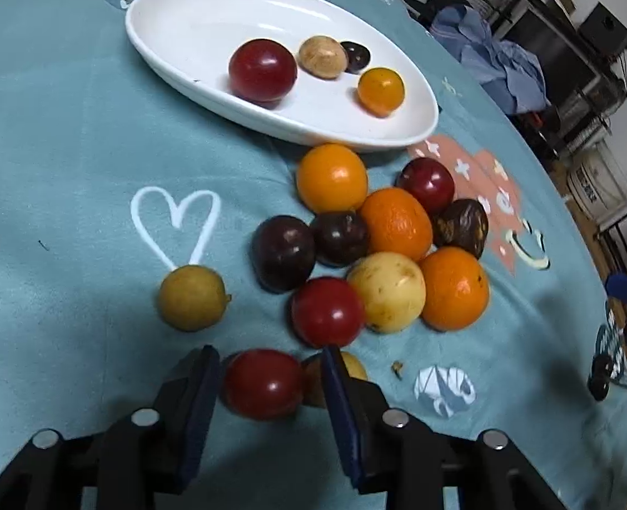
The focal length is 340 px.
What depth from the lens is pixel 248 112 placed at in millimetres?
155

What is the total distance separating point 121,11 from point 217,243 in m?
0.247

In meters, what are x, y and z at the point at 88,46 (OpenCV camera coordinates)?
(-0.156, -0.155, 0.172)

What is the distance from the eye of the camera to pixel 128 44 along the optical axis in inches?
7.42

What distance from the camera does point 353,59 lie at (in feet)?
0.851

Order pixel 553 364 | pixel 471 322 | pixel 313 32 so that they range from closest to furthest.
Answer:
1. pixel 471 322
2. pixel 553 364
3. pixel 313 32

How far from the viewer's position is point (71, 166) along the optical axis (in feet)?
0.438

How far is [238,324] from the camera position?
0.138 m

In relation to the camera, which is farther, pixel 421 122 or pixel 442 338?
pixel 421 122

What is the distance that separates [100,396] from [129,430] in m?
0.052

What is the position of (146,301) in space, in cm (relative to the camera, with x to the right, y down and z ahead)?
(-6.7, 1.9, 12.5)

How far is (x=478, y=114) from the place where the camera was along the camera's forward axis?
360 mm

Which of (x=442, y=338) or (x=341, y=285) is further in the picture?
(x=442, y=338)

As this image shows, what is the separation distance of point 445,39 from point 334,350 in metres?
1.140

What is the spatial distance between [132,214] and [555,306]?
34.2 cm

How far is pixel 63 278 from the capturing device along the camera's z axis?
11.2 cm

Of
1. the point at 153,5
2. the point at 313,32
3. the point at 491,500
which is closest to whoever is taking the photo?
the point at 491,500

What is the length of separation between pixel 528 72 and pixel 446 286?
4.178 feet

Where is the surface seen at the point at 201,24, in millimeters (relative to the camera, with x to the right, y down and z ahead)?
(-86, -194, 227)

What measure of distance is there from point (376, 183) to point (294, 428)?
0.155 m

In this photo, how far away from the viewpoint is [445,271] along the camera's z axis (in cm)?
16.6

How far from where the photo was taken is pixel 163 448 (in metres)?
0.065
